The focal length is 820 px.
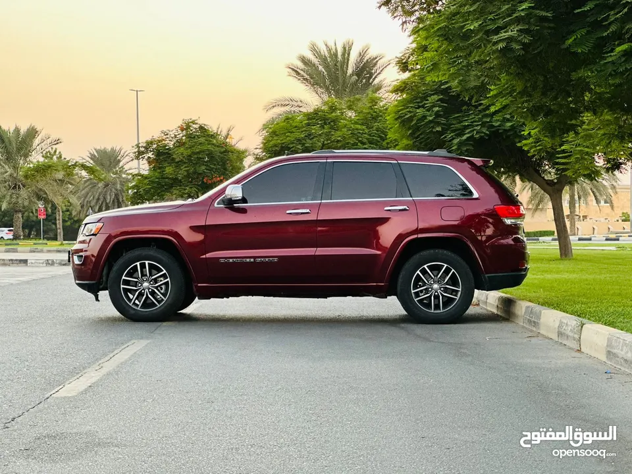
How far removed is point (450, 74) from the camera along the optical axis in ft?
35.8

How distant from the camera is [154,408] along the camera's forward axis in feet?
17.3

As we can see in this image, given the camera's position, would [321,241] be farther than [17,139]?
No

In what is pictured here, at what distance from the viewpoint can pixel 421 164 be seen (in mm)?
9758

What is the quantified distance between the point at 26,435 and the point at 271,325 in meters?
5.08

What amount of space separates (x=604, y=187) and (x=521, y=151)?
31.5 meters

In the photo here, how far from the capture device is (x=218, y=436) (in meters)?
4.62

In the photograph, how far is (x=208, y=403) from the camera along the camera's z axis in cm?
541

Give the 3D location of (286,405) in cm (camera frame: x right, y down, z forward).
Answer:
(-19, 111, 535)

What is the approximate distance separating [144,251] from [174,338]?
5.54ft

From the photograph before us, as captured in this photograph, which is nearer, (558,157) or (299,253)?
(299,253)

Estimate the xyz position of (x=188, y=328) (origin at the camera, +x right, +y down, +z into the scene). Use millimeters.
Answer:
(-1447, 1035, 9273)

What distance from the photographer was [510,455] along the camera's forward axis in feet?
14.0

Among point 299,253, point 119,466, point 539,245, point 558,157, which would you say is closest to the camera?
point 119,466

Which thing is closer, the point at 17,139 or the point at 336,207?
the point at 336,207

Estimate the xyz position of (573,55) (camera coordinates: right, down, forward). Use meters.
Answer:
(3.03, -2.13, 9.59)

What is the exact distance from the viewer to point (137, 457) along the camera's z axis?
4.22 metres

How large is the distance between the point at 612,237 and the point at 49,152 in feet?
139

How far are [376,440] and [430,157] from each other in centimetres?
578

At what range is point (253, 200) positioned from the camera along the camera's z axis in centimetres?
966

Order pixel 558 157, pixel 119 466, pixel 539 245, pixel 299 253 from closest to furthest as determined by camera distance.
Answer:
1. pixel 119 466
2. pixel 299 253
3. pixel 558 157
4. pixel 539 245

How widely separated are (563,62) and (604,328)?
3.69 meters

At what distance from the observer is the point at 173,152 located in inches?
1809
